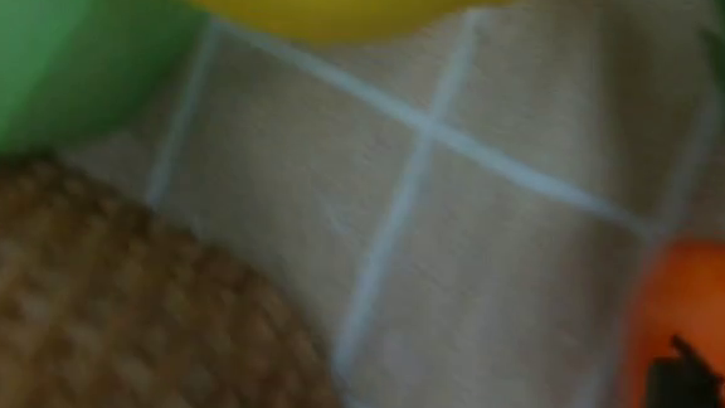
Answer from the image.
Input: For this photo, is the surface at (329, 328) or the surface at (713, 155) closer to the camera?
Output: the surface at (713, 155)
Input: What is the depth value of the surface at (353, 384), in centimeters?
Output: 19.4 centimeters
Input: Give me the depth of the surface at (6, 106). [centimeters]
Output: 17.9 centimeters
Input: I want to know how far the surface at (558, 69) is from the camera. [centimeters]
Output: 17.1 centimeters
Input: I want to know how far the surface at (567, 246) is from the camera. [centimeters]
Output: 17.4 centimeters
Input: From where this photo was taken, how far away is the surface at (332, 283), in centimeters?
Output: 19.2 centimeters
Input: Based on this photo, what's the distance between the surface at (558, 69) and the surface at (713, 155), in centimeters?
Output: 2.7 centimeters
